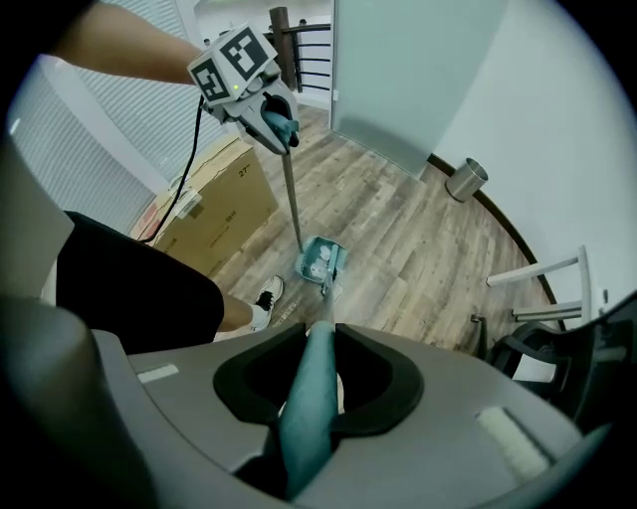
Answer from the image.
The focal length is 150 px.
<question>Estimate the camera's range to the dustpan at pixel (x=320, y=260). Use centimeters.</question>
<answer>80.9 cm</answer>
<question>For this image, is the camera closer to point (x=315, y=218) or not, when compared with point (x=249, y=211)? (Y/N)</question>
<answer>N</answer>
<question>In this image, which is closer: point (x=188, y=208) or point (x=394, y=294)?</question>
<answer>point (x=188, y=208)</answer>
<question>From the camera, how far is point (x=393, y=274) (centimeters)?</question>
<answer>79.5 cm</answer>
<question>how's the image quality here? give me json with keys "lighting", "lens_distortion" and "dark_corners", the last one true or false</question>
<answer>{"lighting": "bright indoor", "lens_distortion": "strong fisheye", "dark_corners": true}</answer>
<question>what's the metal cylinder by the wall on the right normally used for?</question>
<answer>it looks like a waste bin, which is used for holding trash.</answer>
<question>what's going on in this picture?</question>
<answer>a wide-angle view from a gripper holding a teal handle, with a second gripper holding a long-handled dustpan over a wood-look floor, next to a cardboard box and someone's leg.</answer>
